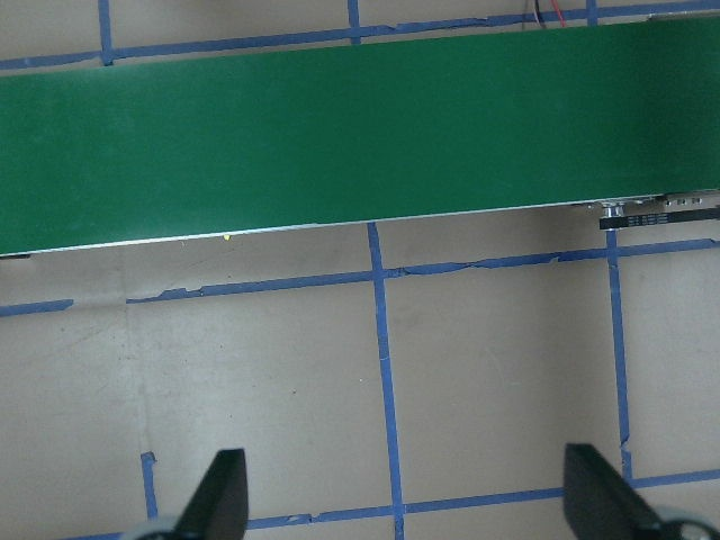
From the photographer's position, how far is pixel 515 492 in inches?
21.11

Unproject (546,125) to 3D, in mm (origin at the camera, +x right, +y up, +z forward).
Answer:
(157, 124, 450)

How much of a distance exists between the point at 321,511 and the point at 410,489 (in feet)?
0.31

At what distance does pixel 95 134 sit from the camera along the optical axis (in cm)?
43.7

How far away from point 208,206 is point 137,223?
0.06m

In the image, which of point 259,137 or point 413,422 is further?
point 413,422

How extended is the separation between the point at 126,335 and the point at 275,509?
0.757 feet

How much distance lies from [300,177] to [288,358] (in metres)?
0.19

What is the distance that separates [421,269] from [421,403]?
13.6 cm

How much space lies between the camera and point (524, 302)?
52.9cm

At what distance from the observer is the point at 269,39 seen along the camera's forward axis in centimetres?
51.1

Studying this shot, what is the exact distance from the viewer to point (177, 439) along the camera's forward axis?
525 mm

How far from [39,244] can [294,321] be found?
23.2 cm

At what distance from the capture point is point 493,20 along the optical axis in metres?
0.51

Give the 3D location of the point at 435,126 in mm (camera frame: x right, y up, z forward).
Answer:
(61, 122, 447)

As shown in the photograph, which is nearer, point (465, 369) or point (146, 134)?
point (146, 134)

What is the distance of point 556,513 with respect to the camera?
53.8cm

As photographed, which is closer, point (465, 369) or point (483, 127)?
point (483, 127)

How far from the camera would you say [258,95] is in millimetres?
442

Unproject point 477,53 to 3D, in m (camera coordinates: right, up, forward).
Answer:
(0.097, 0.185, 0.447)

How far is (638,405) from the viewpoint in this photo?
53.7 centimetres
